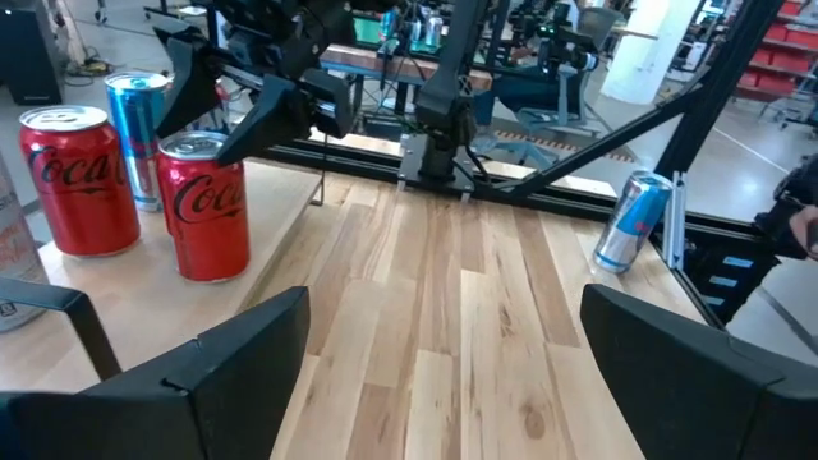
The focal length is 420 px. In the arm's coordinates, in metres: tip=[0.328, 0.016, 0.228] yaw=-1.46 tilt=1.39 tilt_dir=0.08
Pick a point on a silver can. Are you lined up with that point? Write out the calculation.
Silver can: at (21, 263)
Where the gripper would land if lowered straight down: below the picture
Error right in the picture ≈ -0.266 m
Error up in the picture ≈ 0.152 m
Picture right, in the arm's axes = (cos(yaw), sin(yaw)) = (cos(-1.46), sin(-1.46)) = (0.111, -0.994)
Picture up, in the arm's axes = (-sin(yaw), cos(yaw)) = (0.994, 0.111)
Move = error right * picture right + error up * picture up = -0.266 * (0.111, -0.994) + 0.152 * (0.994, 0.111) = (0.122, 0.281) m
Goal = tip + move = (0.328, 0.016) + (0.122, 0.281) = (0.450, 0.297) m
Distance to move = sqrt(0.122^2 + 0.281^2) = 0.306 m
Lined up (within 0.02 m)? 0.306 >= 0.02, so no
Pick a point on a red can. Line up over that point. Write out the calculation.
Red can: at (69, 141)
Where the gripper would land if lowered straight down: below the picture
Error right in the picture ≈ -0.264 m
Error up in the picture ≈ 0.222 m
Picture right, in the arm's axes = (cos(yaw), sin(yaw)) = (cos(-1.46), sin(-1.46)) = (0.111, -0.994)
Picture up, in the arm's axes = (-sin(yaw), cos(yaw)) = (0.994, 0.111)
Move = error right * picture right + error up * picture up = -0.264 * (0.111, -0.994) + 0.222 * (0.994, 0.111) = (0.191, 0.287) m
Goal = tip + move = (0.328, 0.016) + (0.191, 0.287) = (0.519, 0.303) m
Distance to move = sqrt(0.191^2 + 0.287^2) = 0.345 m
Lined up to begin with (within 0.02 m)? 0.345 >= 0.02, so no
